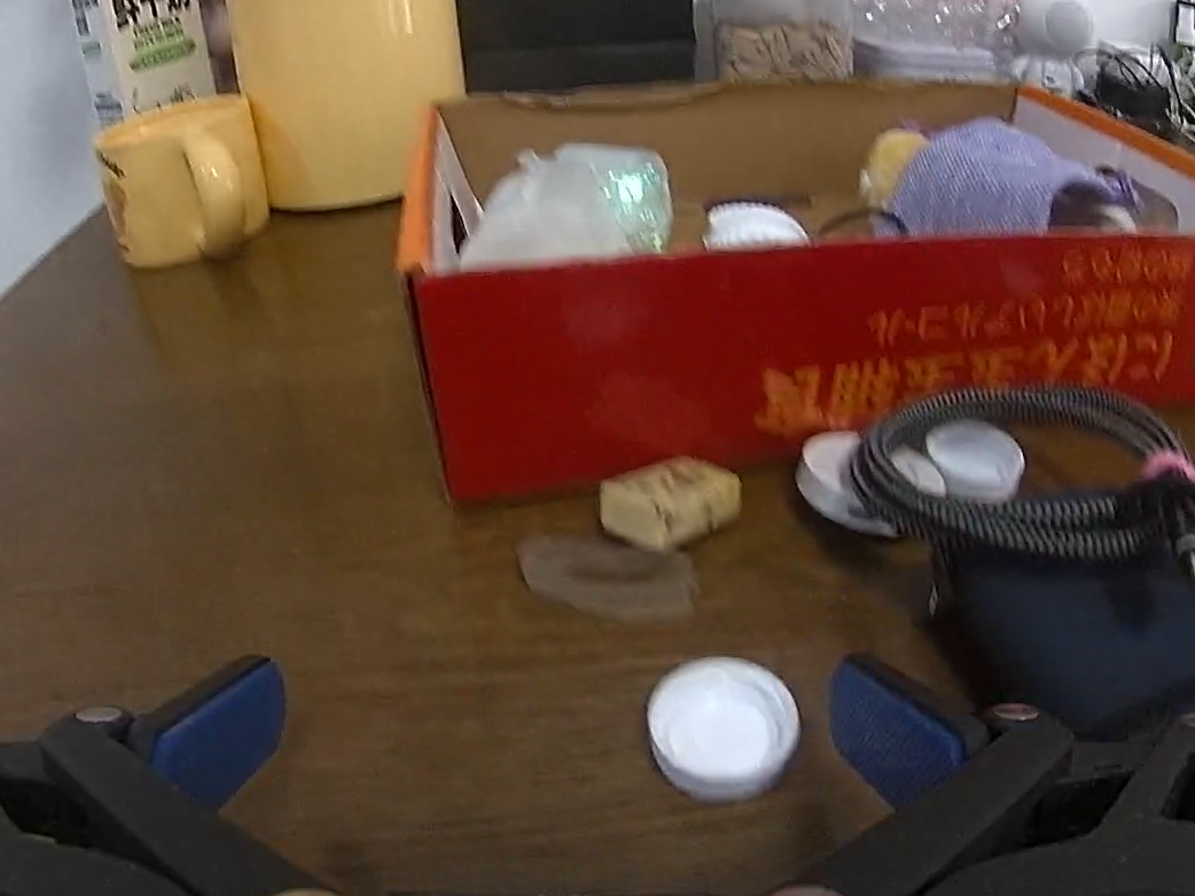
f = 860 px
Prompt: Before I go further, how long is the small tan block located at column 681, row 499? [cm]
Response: 3.8

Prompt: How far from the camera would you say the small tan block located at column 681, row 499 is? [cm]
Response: 21.5

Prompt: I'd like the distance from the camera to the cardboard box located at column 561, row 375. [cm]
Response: 21.5

